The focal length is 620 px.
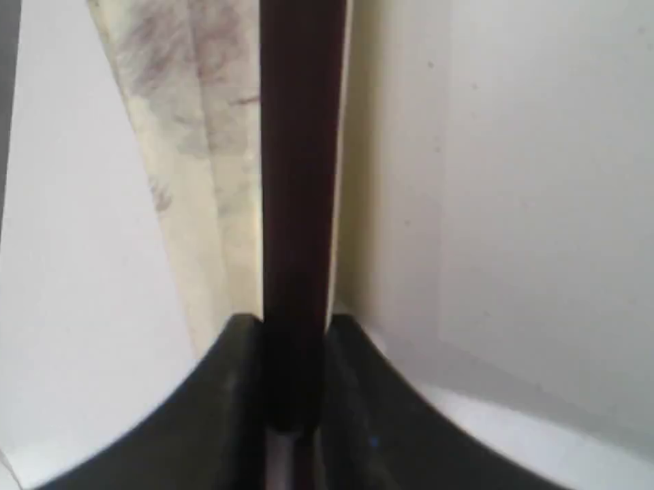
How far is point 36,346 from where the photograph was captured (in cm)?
31.4

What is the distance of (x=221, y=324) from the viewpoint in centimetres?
15.9

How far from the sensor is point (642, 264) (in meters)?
0.08

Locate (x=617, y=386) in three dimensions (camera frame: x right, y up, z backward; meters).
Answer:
(0.039, -0.019, -0.088)

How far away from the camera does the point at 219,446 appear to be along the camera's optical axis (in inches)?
2.77

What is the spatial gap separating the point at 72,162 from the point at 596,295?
193 millimetres

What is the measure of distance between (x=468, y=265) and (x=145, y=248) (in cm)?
12.0

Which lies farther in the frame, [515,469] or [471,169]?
[471,169]

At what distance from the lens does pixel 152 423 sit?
0.08m

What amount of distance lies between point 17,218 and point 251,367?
0.24 metres

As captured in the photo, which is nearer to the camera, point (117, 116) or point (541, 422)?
point (541, 422)

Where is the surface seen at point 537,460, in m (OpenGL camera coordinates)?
(0.033, -0.033, -0.101)

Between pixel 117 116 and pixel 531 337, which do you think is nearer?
pixel 531 337

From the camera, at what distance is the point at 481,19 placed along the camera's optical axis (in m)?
0.09

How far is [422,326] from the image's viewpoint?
0.365 ft

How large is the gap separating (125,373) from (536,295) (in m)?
0.18

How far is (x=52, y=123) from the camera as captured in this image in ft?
0.76

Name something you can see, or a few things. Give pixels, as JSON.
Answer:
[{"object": "dark guard", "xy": [295, 171]}]
